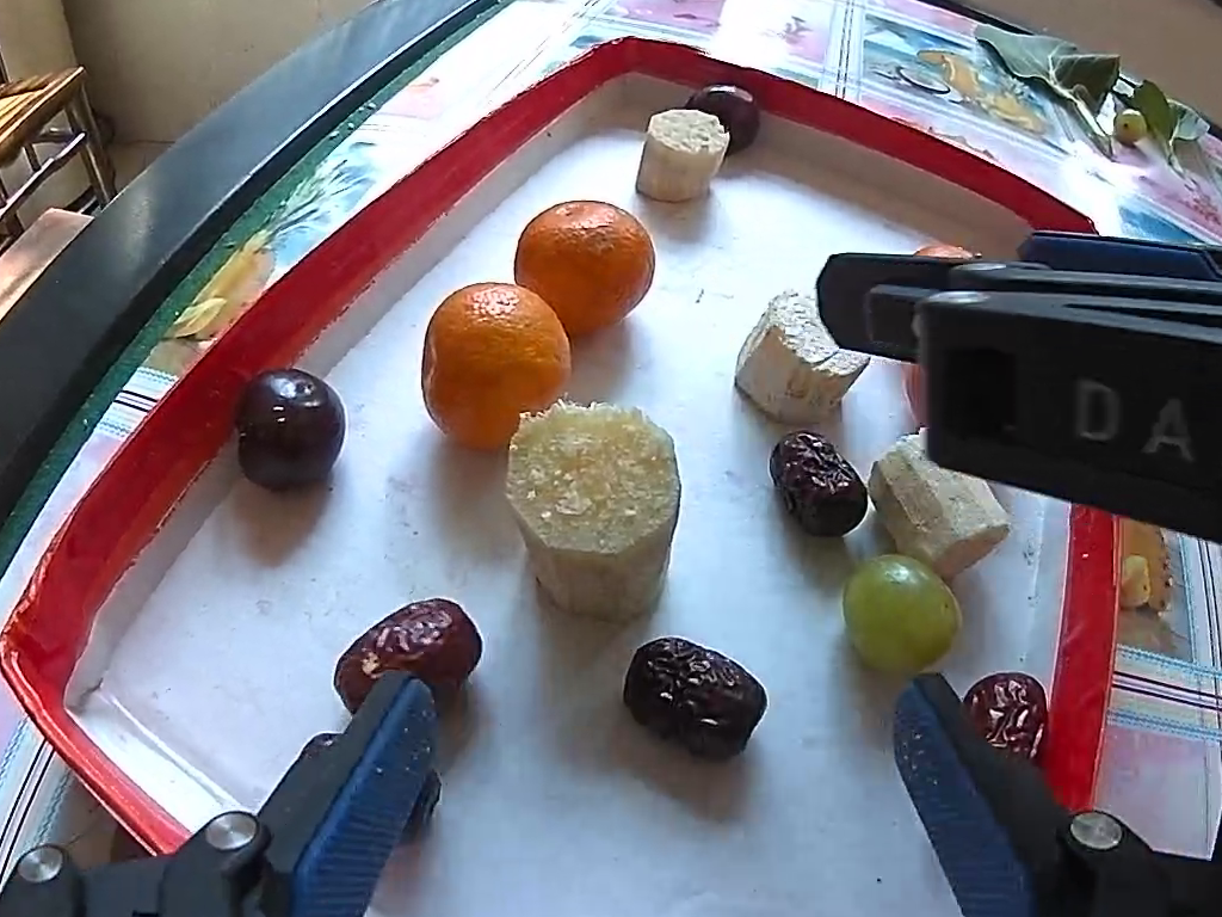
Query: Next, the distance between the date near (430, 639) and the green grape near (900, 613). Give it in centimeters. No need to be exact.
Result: 9 cm.
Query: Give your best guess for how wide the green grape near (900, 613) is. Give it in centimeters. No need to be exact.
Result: 2 cm.
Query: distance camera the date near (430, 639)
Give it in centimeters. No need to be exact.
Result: 13 cm.
